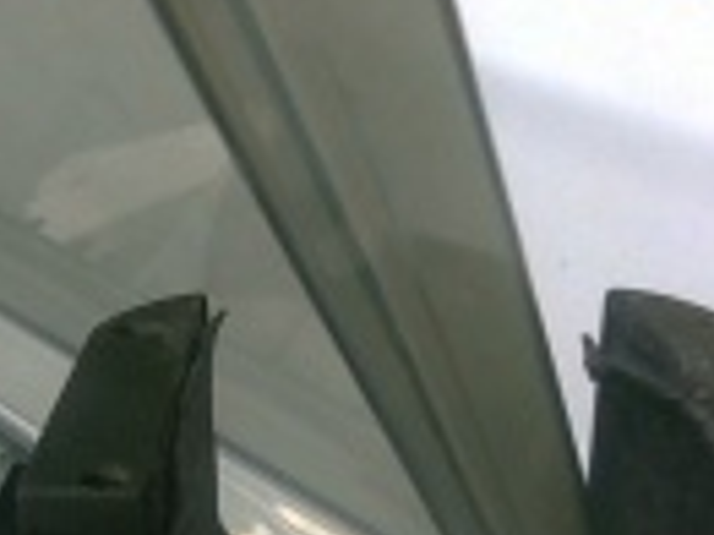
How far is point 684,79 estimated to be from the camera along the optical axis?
0.250m

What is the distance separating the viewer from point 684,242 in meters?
0.223

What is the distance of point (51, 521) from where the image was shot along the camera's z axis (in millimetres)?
73

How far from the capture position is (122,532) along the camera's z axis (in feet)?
0.241

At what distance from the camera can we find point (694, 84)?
248 millimetres

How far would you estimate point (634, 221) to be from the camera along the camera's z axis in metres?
0.229
